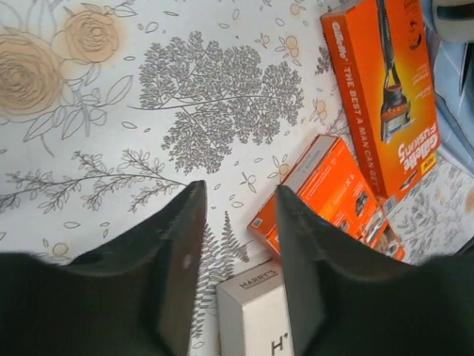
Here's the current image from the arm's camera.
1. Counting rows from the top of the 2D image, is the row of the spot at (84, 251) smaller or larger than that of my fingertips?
Larger
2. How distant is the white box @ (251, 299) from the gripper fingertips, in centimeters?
About 12.7 cm
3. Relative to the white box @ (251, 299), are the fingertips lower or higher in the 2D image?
Higher
